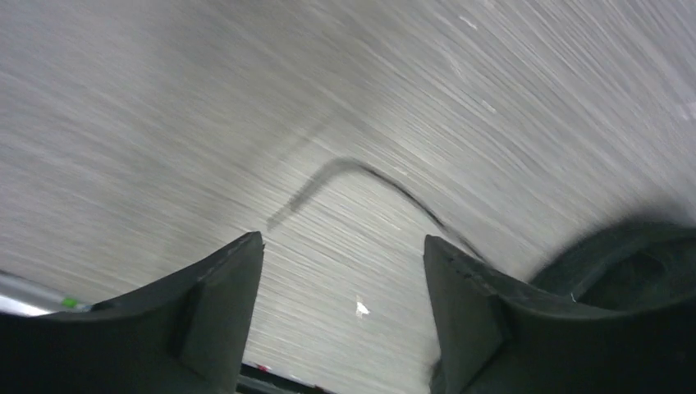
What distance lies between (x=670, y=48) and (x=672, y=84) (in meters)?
0.03

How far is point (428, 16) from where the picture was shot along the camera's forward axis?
0.699 ft

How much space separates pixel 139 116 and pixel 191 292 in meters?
0.18

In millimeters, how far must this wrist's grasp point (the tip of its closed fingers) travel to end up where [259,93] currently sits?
121

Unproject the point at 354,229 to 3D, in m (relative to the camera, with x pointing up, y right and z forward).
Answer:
(-0.024, 0.005, 0.270)

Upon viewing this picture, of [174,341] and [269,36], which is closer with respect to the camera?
[174,341]

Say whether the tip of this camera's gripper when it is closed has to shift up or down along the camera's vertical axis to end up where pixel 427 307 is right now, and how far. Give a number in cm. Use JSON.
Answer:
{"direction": "down", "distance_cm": 7.8}

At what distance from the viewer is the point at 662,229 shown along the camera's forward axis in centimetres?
27.3

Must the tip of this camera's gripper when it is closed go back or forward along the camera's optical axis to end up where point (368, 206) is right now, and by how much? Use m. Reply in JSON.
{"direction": "forward", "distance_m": 0.114}

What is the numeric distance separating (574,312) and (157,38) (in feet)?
0.76

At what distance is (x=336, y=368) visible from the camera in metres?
0.33

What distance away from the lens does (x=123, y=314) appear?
0.212 feet

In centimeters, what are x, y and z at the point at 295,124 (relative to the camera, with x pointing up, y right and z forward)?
(4.8, -3.4, 23.1)

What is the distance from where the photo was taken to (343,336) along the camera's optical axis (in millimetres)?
316

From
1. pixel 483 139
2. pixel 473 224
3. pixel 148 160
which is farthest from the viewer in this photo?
pixel 473 224

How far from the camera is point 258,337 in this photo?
0.30 meters

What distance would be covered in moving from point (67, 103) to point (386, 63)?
0.19 m

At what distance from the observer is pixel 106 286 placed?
26.6 cm

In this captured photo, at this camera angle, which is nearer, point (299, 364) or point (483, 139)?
point (483, 139)

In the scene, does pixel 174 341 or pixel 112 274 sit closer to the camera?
pixel 174 341

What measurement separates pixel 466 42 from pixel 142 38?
0.19 metres

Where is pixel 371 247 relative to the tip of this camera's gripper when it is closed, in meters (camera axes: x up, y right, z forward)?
(-0.020, 0.022, 0.130)

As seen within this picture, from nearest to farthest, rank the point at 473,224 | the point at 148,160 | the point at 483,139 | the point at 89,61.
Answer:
the point at 89,61, the point at 148,160, the point at 483,139, the point at 473,224

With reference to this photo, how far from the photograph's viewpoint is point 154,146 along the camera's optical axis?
0.23 meters

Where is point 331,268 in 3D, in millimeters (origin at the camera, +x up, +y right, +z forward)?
(-56, -13, 283)

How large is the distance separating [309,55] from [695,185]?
0.33 meters

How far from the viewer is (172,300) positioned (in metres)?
0.08
